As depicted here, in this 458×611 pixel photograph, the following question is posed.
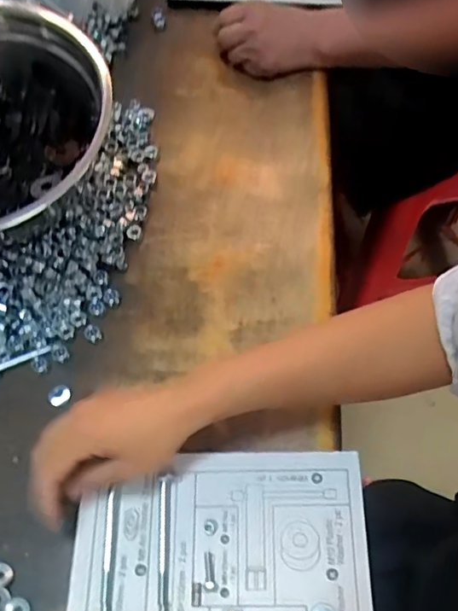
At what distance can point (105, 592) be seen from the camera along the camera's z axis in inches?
15.46

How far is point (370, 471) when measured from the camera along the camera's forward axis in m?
1.227

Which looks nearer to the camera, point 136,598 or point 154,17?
point 136,598

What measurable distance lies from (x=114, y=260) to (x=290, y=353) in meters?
0.250

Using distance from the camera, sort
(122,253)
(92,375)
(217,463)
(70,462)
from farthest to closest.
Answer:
(122,253) → (92,375) → (217,463) → (70,462)

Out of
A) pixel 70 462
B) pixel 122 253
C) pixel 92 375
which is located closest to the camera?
pixel 70 462

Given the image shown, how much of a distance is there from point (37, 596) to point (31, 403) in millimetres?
174

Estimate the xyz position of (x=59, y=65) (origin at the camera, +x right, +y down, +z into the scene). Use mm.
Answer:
(-165, -223, 590)

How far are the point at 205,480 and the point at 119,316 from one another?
7.76 inches

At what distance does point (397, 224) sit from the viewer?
1412mm

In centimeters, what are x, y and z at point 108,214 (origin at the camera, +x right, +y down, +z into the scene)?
(-12.7, -8.7, 60.5)

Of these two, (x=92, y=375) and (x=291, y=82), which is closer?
(x=92, y=375)

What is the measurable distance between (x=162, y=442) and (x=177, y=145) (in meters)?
0.407

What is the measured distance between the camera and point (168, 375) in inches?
19.93

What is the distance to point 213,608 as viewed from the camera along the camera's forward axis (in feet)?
1.246

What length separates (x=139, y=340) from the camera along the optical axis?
1.739 feet

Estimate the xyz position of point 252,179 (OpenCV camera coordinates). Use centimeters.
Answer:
(2.7, -13.3, 65.4)

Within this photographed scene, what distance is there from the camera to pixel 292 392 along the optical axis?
0.417 m

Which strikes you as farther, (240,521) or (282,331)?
(282,331)

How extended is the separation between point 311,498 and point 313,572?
5.9 centimetres

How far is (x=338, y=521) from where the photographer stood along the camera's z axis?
1.353 ft

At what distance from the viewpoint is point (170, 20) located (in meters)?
0.817

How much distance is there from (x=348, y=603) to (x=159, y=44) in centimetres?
71.9
